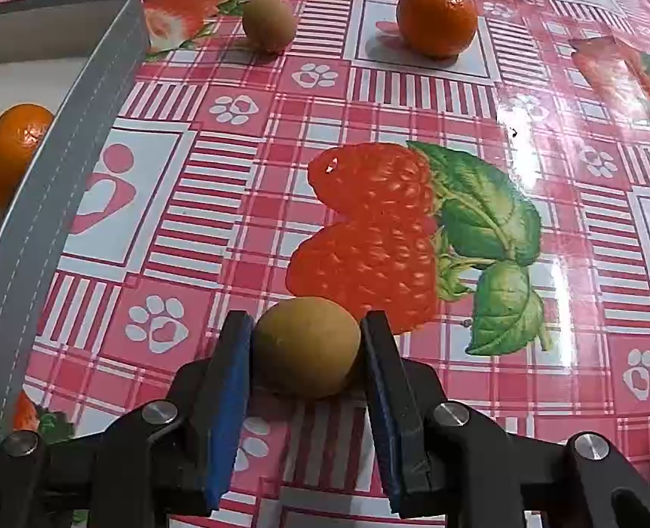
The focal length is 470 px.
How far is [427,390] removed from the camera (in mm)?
91

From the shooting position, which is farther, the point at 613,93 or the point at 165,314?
the point at 613,93

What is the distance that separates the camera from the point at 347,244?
0.147 metres

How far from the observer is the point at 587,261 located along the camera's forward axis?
0.147m

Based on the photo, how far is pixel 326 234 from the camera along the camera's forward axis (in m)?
0.149

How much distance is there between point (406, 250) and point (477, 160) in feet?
0.171

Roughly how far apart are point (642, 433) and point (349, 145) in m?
0.146

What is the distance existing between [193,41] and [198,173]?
0.092 metres

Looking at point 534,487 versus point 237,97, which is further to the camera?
point 237,97

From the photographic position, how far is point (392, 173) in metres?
0.164

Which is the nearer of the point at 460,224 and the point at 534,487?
the point at 534,487

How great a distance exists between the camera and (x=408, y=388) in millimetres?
90

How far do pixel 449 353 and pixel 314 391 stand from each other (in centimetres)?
4.3

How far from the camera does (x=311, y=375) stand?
0.354 feet

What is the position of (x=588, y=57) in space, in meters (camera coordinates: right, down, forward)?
(0.152, -0.112, 0.215)

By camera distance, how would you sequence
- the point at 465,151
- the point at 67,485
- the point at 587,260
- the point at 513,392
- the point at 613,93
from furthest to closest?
the point at 613,93 > the point at 465,151 > the point at 587,260 > the point at 513,392 > the point at 67,485

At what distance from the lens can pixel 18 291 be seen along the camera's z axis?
11.1cm

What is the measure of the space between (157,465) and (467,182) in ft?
0.451

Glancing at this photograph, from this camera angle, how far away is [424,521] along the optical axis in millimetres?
106

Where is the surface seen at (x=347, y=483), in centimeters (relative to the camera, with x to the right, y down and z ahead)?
(0.6, 5.7, 11.1)

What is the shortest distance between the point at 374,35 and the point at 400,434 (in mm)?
196

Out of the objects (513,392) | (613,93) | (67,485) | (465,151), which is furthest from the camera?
(613,93)

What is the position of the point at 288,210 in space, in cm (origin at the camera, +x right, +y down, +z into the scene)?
(-1.2, -1.8, 15.3)
